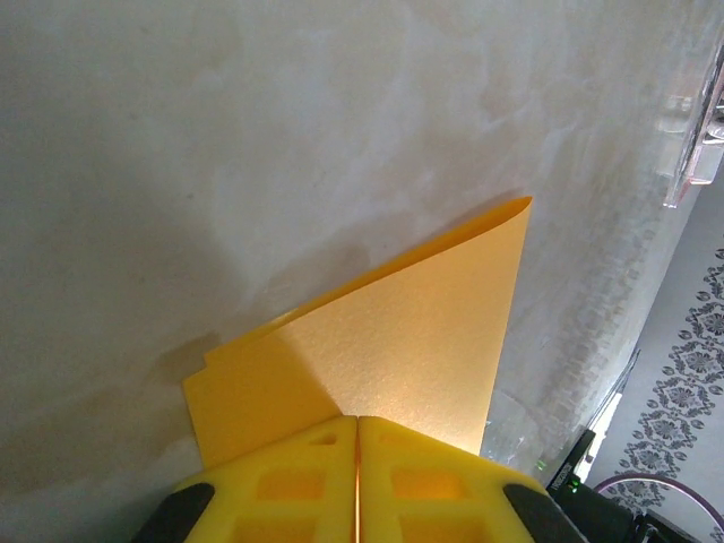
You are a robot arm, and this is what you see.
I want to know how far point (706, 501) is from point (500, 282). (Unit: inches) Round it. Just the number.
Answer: 29
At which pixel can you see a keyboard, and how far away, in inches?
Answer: Not in view
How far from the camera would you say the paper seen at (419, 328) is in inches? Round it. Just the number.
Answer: 4
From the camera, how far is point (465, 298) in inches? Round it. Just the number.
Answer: 4
